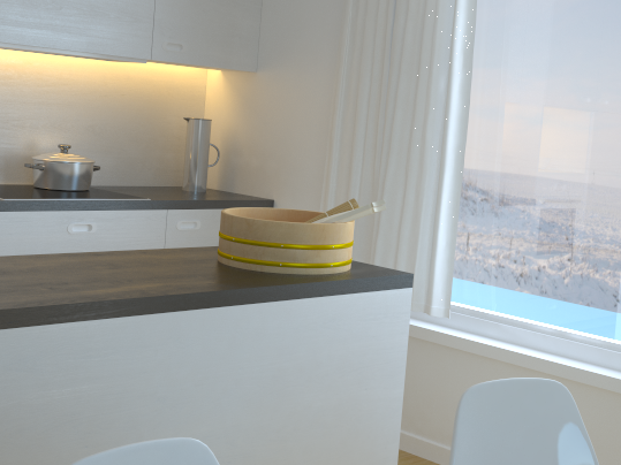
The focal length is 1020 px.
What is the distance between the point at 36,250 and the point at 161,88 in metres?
1.29

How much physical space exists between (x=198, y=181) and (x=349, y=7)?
3.89 feet

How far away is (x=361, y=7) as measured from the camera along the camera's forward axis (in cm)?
436

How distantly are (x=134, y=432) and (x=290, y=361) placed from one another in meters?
0.46

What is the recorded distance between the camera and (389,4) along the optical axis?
421cm

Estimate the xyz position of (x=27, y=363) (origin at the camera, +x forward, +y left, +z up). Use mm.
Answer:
(2123, 560, -258)

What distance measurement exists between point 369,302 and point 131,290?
71cm

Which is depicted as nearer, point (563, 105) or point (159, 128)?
point (563, 105)

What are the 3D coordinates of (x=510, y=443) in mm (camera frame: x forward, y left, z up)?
(1962, -387, -408)

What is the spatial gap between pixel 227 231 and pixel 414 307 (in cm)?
147

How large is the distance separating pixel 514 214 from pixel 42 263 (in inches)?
78.5

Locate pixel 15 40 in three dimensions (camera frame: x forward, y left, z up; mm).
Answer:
(4133, 1157, 760)

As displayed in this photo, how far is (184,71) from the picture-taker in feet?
16.9

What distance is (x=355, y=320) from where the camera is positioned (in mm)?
2755

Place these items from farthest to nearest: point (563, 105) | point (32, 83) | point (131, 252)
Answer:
point (32, 83)
point (563, 105)
point (131, 252)

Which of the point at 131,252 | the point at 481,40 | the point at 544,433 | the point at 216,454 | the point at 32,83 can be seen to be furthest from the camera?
the point at 32,83

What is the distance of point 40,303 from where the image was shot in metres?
2.15

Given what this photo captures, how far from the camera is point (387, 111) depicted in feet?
13.8

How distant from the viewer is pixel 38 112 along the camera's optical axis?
4.67m

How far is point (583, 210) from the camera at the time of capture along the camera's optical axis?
12.3 ft

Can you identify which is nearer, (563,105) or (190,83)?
(563,105)

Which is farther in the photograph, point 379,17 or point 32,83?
point 32,83

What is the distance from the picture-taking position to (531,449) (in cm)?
198
